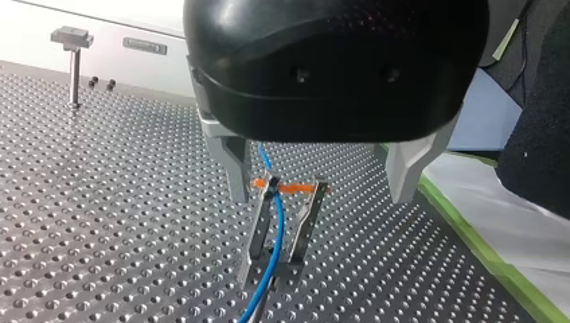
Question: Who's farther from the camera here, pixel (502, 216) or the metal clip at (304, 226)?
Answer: Pixel (502, 216) is further.

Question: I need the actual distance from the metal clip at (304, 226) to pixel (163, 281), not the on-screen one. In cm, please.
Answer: Close to 19.0 centimeters.

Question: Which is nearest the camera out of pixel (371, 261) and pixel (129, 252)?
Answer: Looks like pixel (129, 252).

